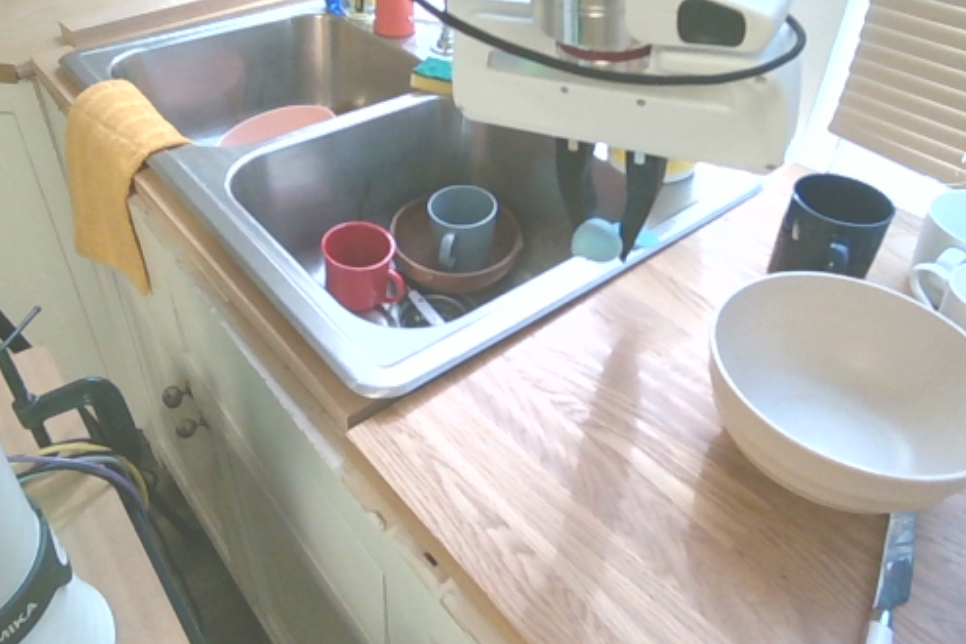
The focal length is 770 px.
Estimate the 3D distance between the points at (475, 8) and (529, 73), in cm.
4.9
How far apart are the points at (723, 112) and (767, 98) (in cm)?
2.7
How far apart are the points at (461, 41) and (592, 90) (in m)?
0.09
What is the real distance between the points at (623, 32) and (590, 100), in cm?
6.8
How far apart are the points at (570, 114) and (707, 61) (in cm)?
9.2
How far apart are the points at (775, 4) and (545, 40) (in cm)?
12.3
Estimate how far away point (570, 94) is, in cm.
44.7
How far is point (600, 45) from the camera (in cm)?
40.3
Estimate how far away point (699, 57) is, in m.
0.38
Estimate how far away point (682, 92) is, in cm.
40.9
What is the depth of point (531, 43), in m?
0.44
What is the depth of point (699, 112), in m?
0.41
